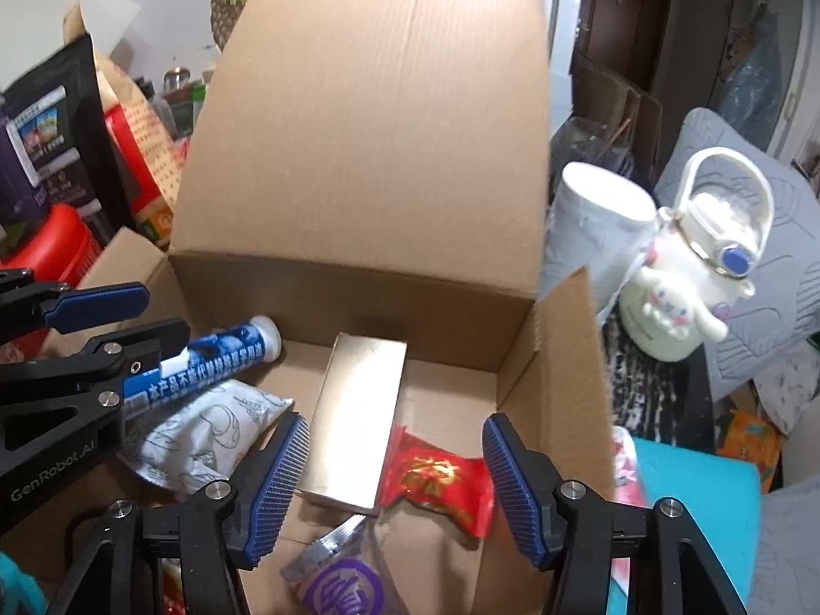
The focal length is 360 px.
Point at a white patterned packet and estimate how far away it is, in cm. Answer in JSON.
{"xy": [201, 439], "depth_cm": 16.4}
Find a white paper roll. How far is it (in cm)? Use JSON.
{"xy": [595, 242], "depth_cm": 21.5}
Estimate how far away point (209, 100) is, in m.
0.187
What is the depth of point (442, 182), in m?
0.175
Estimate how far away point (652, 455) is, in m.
0.198
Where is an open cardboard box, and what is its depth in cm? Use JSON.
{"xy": [369, 161], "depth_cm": 17.8}
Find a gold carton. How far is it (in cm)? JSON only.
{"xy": [360, 421], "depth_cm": 18.6}
